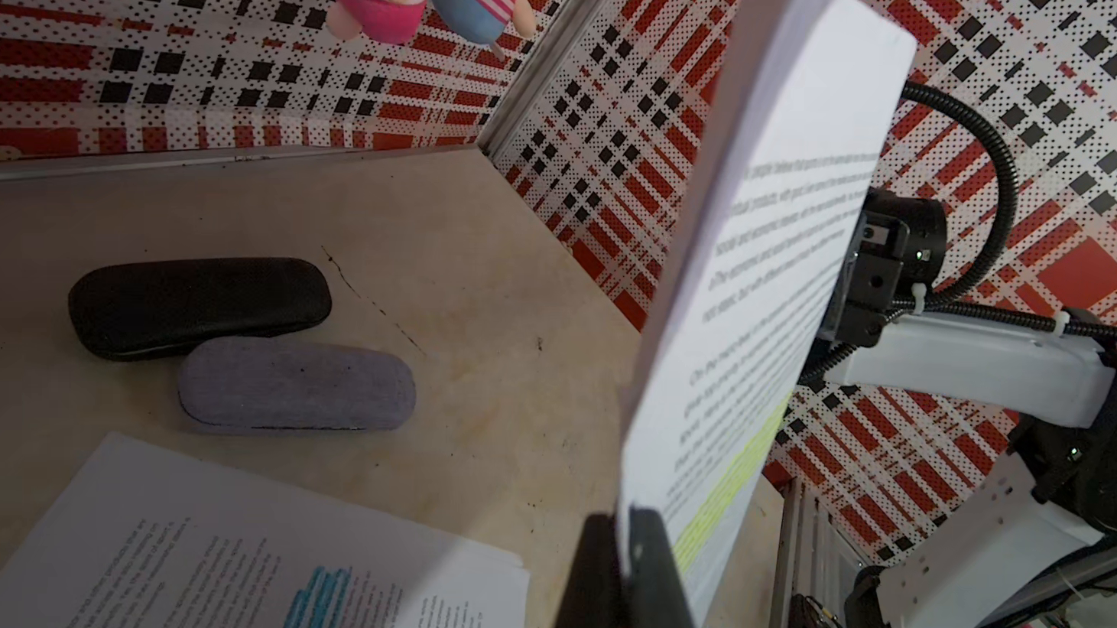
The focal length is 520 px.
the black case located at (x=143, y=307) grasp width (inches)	2.3
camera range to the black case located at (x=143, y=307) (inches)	13.6
